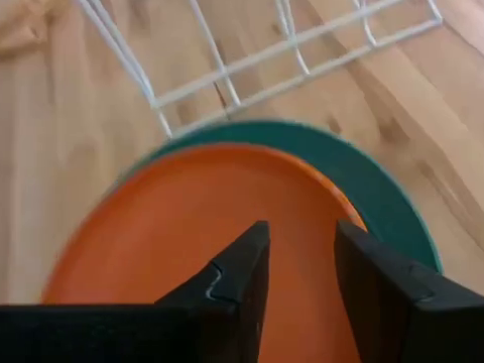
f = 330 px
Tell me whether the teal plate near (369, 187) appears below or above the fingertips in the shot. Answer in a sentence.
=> In the shot, the teal plate near (369, 187) is above the fingertips.
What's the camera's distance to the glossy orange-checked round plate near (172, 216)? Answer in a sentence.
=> The distance between the camera and the glossy orange-checked round plate near (172, 216) comes out to 22 cm.
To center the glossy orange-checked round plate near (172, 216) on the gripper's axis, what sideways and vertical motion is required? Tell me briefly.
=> You'd move 9 cm to the left and 5 cm down.
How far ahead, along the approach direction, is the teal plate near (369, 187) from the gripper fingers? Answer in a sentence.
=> The teal plate near (369, 187) lies ahead of the gripper tips, along the gripper axis, by 11 cm.
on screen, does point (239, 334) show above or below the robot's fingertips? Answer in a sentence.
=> Point (239, 334) appears below the robot's fingertips in the camera image.
